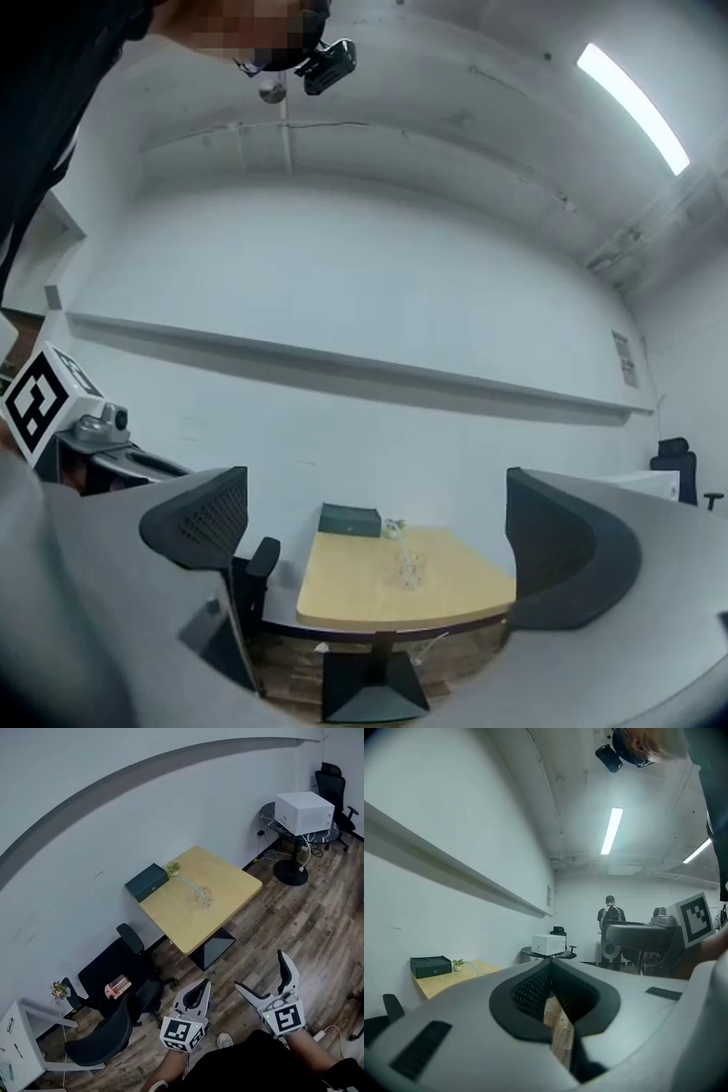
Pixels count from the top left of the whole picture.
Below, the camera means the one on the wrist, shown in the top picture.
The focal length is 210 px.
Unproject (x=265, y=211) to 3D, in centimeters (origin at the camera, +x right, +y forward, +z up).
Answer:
(-67.3, 120.2, 101.5)

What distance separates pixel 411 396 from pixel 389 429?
0.671 ft

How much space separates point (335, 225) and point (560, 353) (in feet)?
5.48

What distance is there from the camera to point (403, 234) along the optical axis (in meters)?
1.25

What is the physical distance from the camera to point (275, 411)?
0.98 metres

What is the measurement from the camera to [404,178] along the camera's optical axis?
1.43m

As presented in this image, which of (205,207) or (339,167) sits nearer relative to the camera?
(205,207)

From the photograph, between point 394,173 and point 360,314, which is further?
point 394,173

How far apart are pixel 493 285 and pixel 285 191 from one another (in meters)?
1.62

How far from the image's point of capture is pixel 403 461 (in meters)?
0.96

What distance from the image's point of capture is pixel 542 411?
43.44 inches

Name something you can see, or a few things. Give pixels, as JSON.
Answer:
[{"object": "worktop", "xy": [350, 585]}, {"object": "cup", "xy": [411, 569]}]

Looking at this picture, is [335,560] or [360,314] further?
[360,314]

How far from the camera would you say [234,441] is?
36.13 inches

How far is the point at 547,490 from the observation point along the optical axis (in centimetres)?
5.0

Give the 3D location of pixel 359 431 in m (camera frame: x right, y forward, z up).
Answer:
(-0.026, 0.993, -0.320)

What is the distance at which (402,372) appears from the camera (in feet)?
3.44

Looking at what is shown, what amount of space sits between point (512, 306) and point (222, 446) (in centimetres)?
180.3
